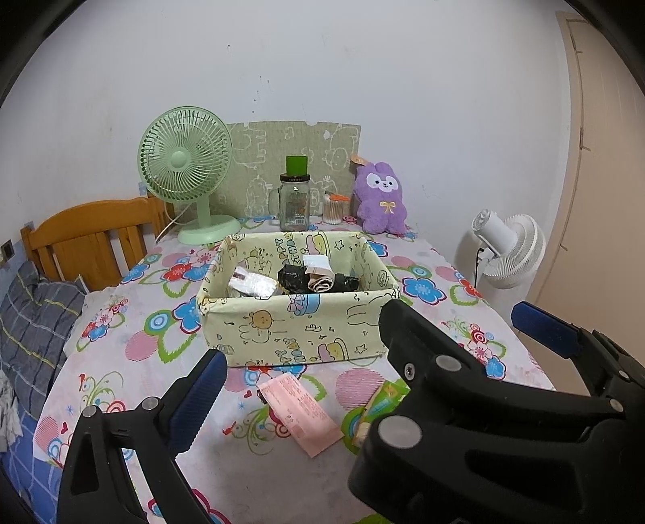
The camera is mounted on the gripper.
Camera-to-spot at pixel (181, 105) range? Answer: 477 millimeters
does the spot at pixel (333, 109) sit closer to the lens than the spot at pixel (168, 127) does
Return a boolean. Answer: false
Estimate depth: the spot at pixel (325, 68). Answer: 494 millimeters
What distance is the spot at pixel (311, 446) from the camera at? Answer: 185 millimeters
The spot at pixel (254, 102) — depth? Answer: 525 millimeters
From the viewpoint of this shot, is the spot at pixel (366, 132) under 1200 millimeters away? Return a boolean. Answer: true
What distance separates the spot at pixel (181, 105) from the spot at pixel (333, 109)? Answer: 437 millimeters
